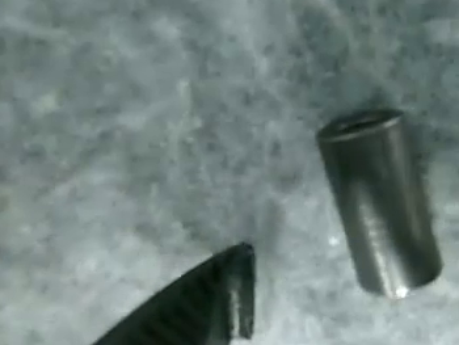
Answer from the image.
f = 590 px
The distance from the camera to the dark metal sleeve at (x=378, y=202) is 4.4 in.
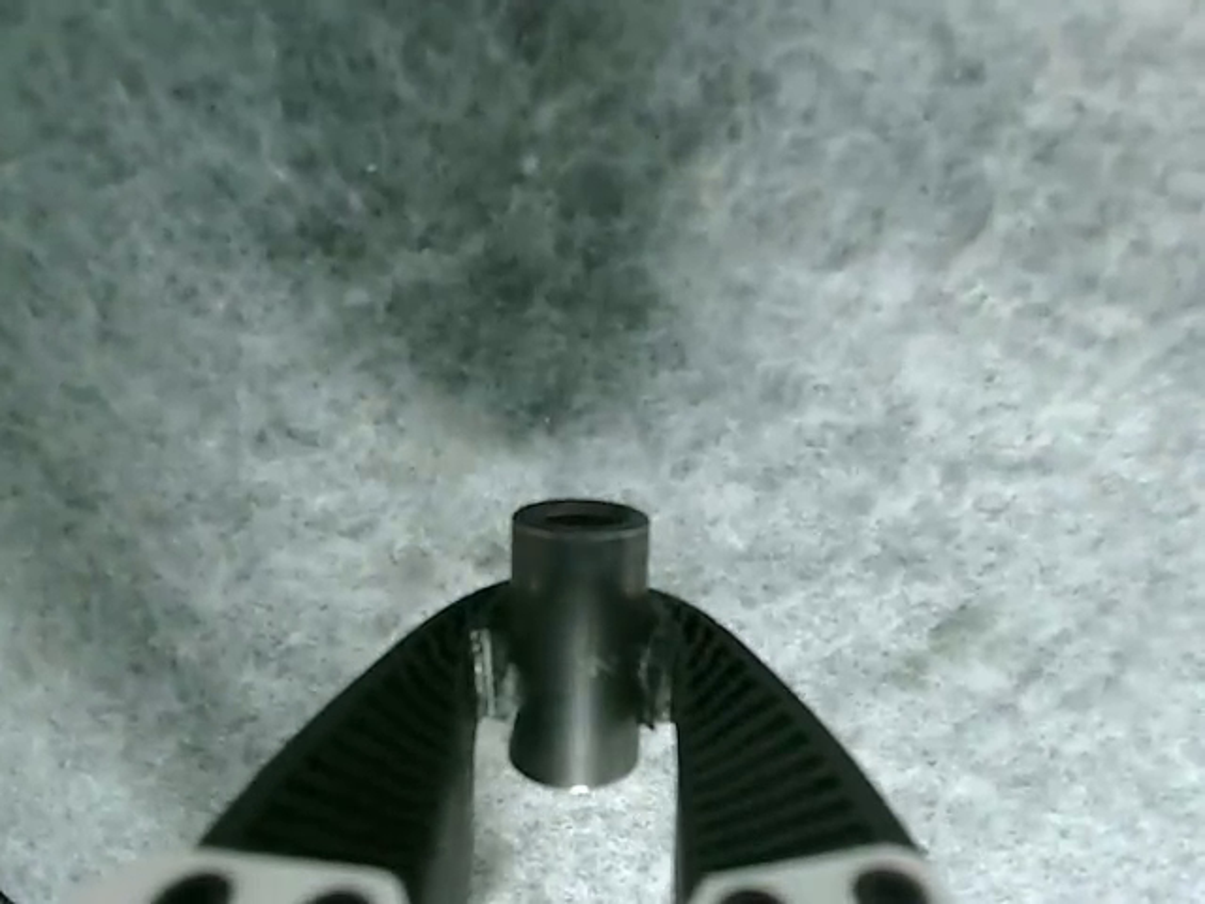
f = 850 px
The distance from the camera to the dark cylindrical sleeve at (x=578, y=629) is 4.3 in.
